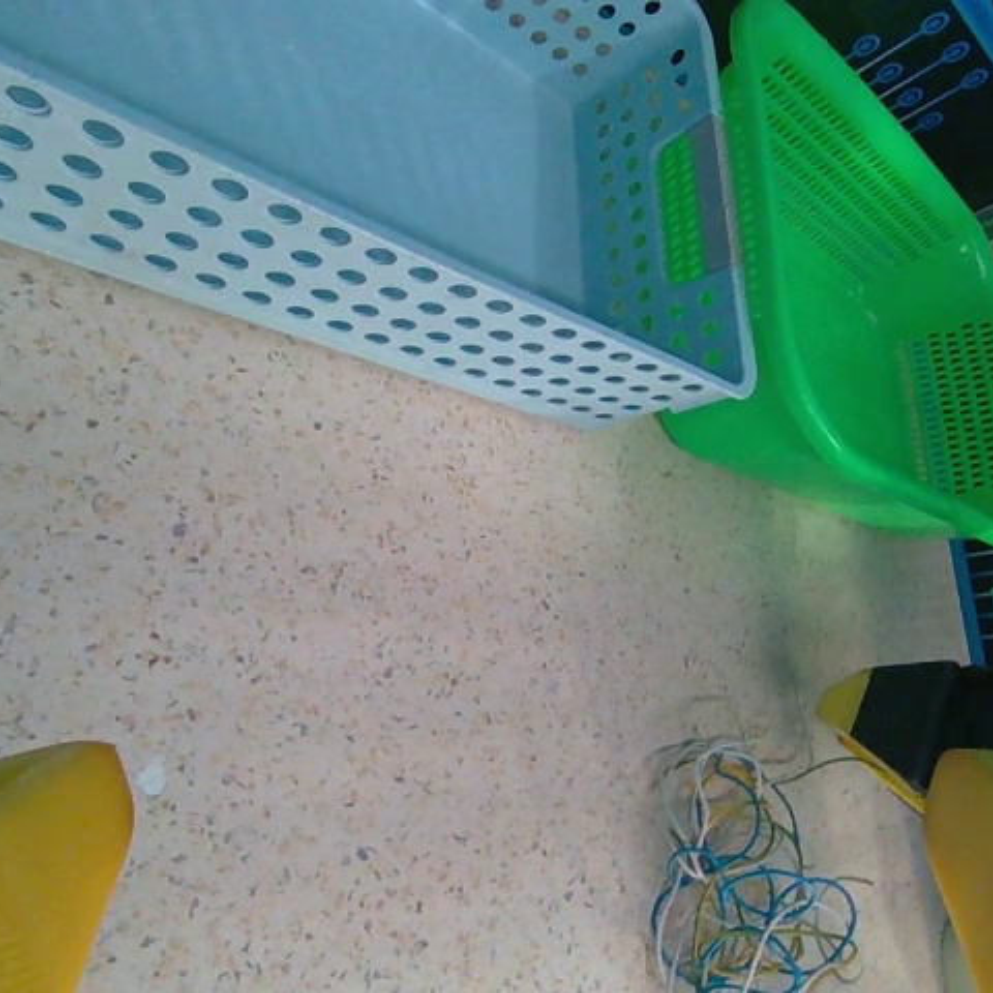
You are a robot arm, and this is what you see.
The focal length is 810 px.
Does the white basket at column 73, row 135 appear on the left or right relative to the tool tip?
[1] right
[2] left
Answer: 2
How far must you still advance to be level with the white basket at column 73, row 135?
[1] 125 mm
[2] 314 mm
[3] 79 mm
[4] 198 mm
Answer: 1
